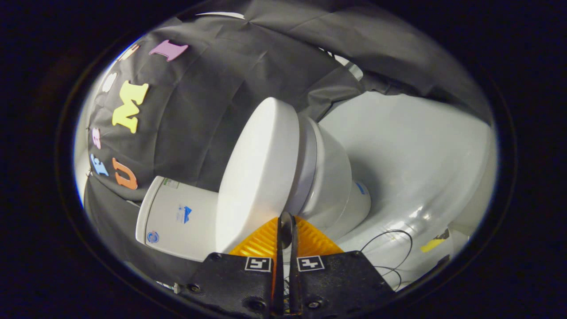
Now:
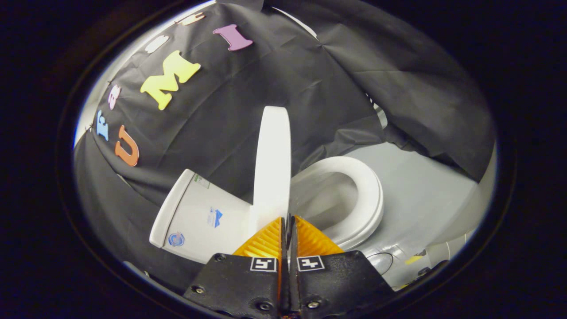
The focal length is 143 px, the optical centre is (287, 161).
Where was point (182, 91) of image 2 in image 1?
[143, 111]
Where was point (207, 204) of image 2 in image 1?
[176, 202]
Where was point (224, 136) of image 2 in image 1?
[194, 135]
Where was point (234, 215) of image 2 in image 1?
[203, 208]
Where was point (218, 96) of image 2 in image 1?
[174, 102]
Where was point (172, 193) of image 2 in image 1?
[145, 199]
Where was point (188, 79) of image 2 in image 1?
[143, 99]
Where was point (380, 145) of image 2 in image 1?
[360, 97]
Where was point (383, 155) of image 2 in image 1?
[366, 107]
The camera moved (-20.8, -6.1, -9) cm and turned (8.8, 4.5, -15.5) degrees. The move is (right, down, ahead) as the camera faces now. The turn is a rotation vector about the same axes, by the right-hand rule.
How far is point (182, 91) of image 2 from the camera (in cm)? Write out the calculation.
Same point in image 1: (143, 111)
Lens distortion: too large to triangulate
Depth ≈ 59.7 cm
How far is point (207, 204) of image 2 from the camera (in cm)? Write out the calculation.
Same point in image 1: (176, 202)
Lens distortion: too large to triangulate
Depth ≈ 43.0 cm
